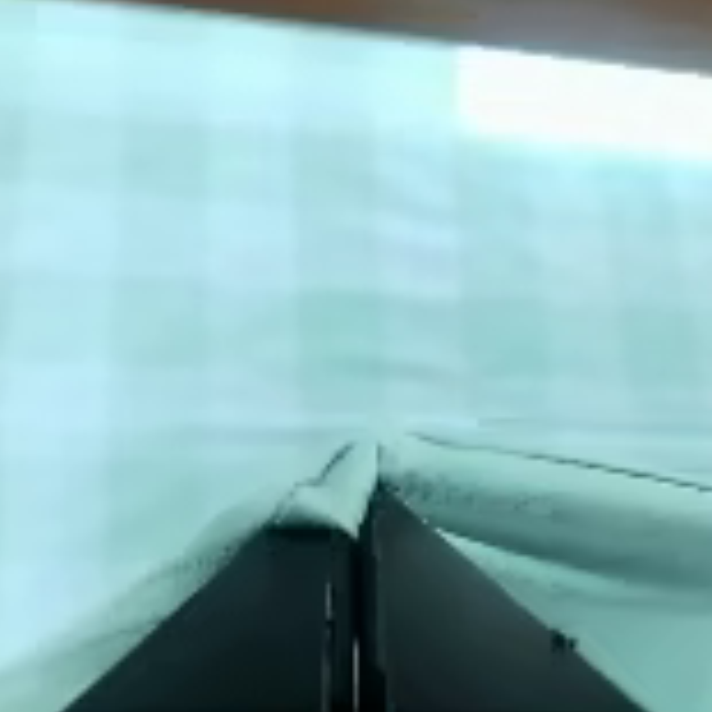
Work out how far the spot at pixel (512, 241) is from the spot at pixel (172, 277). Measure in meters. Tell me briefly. distance from the spot at pixel (512, 241) to the spot at pixel (172, 277) is roughly 0.154 meters
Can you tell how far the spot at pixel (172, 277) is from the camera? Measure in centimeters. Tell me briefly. From the viewpoint of this photo, the spot at pixel (172, 277) is 45.3 centimeters away.
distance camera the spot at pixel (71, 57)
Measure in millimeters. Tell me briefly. Measured from the camera, the spot at pixel (71, 57) is 474 millimeters away.
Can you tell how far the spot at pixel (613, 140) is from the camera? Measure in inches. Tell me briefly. In this image, the depth of the spot at pixel (613, 140) is roughly 21.0 inches.
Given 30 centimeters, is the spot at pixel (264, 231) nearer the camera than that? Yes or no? No
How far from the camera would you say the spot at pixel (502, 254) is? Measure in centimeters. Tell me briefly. From the lens, the spot at pixel (502, 254) is about 49.6 centimeters away.
